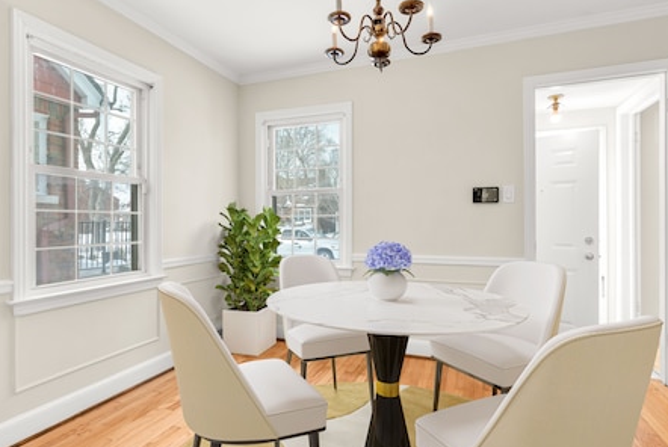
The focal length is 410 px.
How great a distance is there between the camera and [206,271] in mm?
3655

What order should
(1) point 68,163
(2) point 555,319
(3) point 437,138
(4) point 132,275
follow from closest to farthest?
(2) point 555,319
(1) point 68,163
(4) point 132,275
(3) point 437,138

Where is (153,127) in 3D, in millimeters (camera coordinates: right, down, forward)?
(-1377, -730, 3068)

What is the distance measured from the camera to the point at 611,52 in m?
3.01

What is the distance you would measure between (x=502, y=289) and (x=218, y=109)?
9.66 ft

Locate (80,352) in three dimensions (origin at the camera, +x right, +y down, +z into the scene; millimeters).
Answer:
(-1564, 798, 2475)

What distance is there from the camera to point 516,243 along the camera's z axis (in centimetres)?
325

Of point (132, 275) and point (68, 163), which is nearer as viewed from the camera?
point (68, 163)

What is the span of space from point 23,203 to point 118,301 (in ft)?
2.99

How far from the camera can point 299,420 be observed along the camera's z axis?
1.41 meters

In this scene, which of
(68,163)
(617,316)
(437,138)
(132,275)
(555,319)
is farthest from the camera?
(617,316)

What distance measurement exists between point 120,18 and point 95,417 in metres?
2.60

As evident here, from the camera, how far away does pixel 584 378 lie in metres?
0.93

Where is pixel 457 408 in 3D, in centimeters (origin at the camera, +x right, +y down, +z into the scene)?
(42, 64, 140)

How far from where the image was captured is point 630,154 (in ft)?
13.1

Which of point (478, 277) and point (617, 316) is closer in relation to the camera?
point (478, 277)

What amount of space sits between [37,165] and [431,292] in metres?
2.30

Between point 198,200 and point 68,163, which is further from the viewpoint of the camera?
point 198,200

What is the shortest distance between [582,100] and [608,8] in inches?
53.9

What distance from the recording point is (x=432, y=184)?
3497 millimetres

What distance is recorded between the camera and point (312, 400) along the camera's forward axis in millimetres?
1447

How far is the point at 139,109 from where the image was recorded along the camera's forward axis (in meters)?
3.06

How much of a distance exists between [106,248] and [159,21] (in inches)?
68.1
